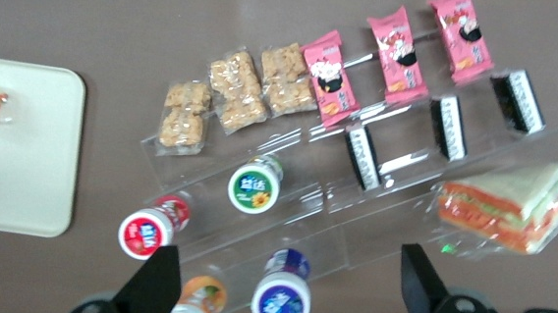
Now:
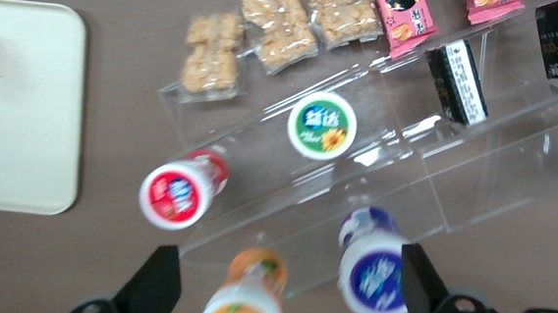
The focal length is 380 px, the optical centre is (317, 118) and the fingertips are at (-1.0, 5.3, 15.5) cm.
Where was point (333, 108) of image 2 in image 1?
[261, 177]
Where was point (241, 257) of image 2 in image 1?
[192, 282]
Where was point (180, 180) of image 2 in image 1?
[148, 224]
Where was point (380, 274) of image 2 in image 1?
[279, 301]
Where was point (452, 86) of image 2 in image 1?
[355, 161]
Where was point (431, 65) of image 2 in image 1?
[346, 140]
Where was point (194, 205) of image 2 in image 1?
[157, 244]
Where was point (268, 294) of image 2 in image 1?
out of view
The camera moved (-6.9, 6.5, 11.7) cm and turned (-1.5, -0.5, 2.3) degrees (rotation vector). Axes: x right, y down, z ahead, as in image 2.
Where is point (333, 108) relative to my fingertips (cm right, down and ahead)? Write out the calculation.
In image 1: (261, 177)
Lens distortion: small
Without the rotation = (261, 177) rotated by (1.5, 0.5, -2.3) degrees = (267, 169)
Disparity in x = 267 - 333 = -66 px
Pixels from centre = 267 - 317 = -50 px
Depth = (focal length * move right - pixels from centre * move ahead) / disparity = (380 * (-6.9) - (-50) * 11.7) / (-66) = (-2622 - (-585)) / (-66) = -2037 / (-66) = 30.9 cm
Right of the camera = (x - centre x) * depth / focal length = (333 - 317) * 30.9 / 380 = 1.3 cm
Down from the camera = (y - centre y) * depth / focal length = (108 - 118) * 30.9 / 380 = -0.8 cm
From the fingertips = (right, down, depth) - fingertips = (1.3, -0.8, 30.9) - (-1.0, 5.3, 15.5) = (2.3, -6.1, 15.4) cm
Between the fingers? no
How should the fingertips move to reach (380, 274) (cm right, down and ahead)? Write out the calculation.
In image 1: (279, 301)
Lens distortion: small
Without the rotation = (279, 301) rotated by (1.5, 0.5, -2.3) degrees = (290, 290)
Disparity in x = 290 - 380 = -90 px
Pixels from centre = 290 - 317 = -27 px
Depth = (focal length * move right - pixels from centre * move ahead) / disparity = (380 * (-6.9) - (-27) * 11.7) / (-90) = (-2622 - (-315.9)) / (-90) = -2306.1 / (-90) = 25.6 cm
Right of the camera = (x - centre x) * depth / focal length = (380 - 317) * 25.6 / 380 = 4.2 cm
Down from the camera = (y - centre y) * depth / focal length = (274 - 118) * 25.6 / 380 = 10.5 cm
From the fingertips = (right, down, depth) - fingertips = (4.2, 10.5, 25.6) - (-1.0, 5.3, 15.5) = (5.2, 5.2, 10.1) cm
Between the fingers? no
